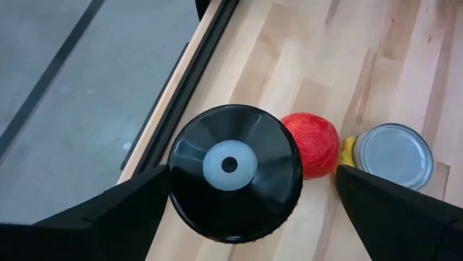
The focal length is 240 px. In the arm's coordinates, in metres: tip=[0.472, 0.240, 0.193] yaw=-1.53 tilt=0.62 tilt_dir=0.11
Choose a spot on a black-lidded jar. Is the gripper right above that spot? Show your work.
Black-lidded jar: pixel (235, 172)
Spot straight below the gripper: (255, 173)
Error right in the picture ≈ -0.009 m
Error up in the picture ≈ 0.000 m
Picture right, in the arm's axes = (cos(yaw), sin(yaw)) = (cos(-1.53), sin(-1.53)) = (0.041, -0.999)
Picture up, in the arm's axes = (-sin(yaw), cos(yaw)) = (0.999, 0.041)
Move = error right * picture right + error up * picture up = -0.009 * (0.041, -0.999) + 0.000 * (0.999, 0.041) = (0.000, 0.009) m
New position = tip + move = (0.472, 0.240) + (0.000, 0.009) = (0.472, 0.249) m
Distance to move = sqrt(0.000^2 + 0.009^2) = 0.009 m
Lined up (within 0.02 m)? 0.009 < 0.02, so yes
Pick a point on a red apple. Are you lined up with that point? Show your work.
Red apple: pixel (314, 143)
Spot straight below the gripper: (255, 173)
Error right in the picture ≈ 0.067 m
Error up in the picture ≈ 0.043 m
Picture right, in the arm's axes = (cos(yaw), sin(yaw)) = (cos(-1.53), sin(-1.53)) = (0.041, -0.999)
Picture up, in the arm's axes = (-sin(yaw), cos(yaw)) = (0.999, 0.041)
Move = error right * picture right + error up * picture up = 0.067 * (0.041, -0.999) + 0.043 * (0.999, 0.041) = (0.046, -0.065) m
New position = tip + move = (0.472, 0.240) + (0.046, -0.065) = (0.518, 0.175) m
Distance to move = sqrt(0.046^2 + (-0.065)^2) = 0.080 m
Lined up (within 0.02 m)? 0.080 >= 0.02, so no
